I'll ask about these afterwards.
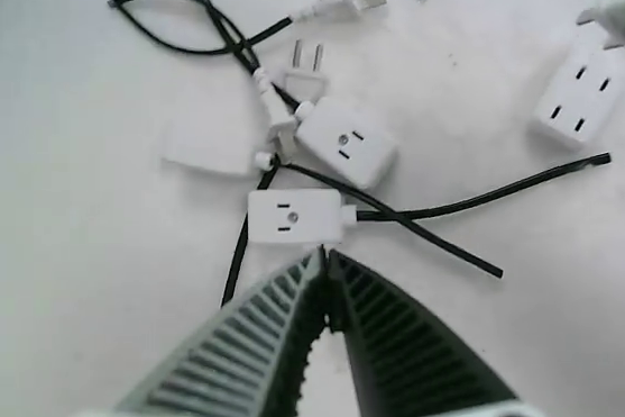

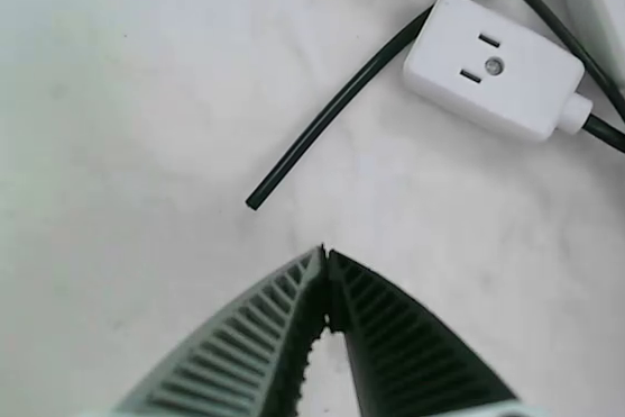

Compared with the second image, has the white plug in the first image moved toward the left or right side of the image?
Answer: left
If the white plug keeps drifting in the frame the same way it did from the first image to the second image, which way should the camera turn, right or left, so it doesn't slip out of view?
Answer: right
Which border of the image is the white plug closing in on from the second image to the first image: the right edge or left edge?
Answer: left edge
